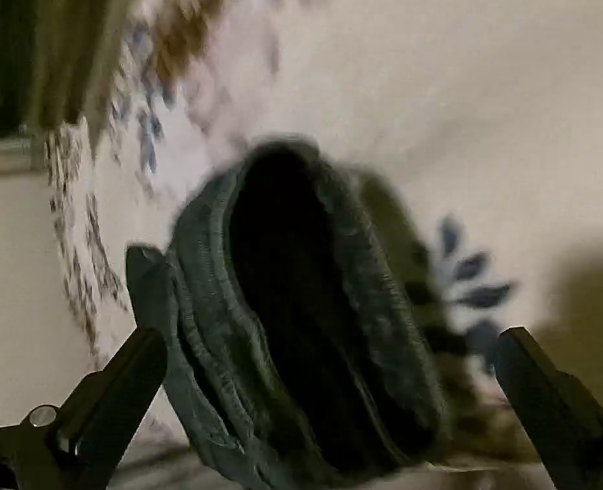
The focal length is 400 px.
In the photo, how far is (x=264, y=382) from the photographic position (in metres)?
0.14

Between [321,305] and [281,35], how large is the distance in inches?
4.99

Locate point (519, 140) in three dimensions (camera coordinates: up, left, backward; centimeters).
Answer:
(3.1, -6.6, -10.6)

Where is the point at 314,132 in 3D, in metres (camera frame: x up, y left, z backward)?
(0.049, -0.005, -0.172)

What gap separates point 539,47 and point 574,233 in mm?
57

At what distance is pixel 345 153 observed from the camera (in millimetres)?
160

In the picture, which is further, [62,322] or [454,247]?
[62,322]

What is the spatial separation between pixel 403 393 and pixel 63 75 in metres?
0.53

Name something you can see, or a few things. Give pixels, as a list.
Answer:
- folded jeans (307, 340)

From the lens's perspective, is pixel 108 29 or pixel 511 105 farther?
pixel 108 29

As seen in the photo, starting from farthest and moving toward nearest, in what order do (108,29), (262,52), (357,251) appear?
(108,29) > (262,52) > (357,251)

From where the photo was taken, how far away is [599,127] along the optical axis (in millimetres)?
86

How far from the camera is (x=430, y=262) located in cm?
13.9

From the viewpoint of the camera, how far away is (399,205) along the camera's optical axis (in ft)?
0.47

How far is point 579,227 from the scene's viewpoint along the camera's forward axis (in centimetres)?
9.6

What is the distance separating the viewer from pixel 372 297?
5.43 inches

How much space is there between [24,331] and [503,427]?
6.018 feet

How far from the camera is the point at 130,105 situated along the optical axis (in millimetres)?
367
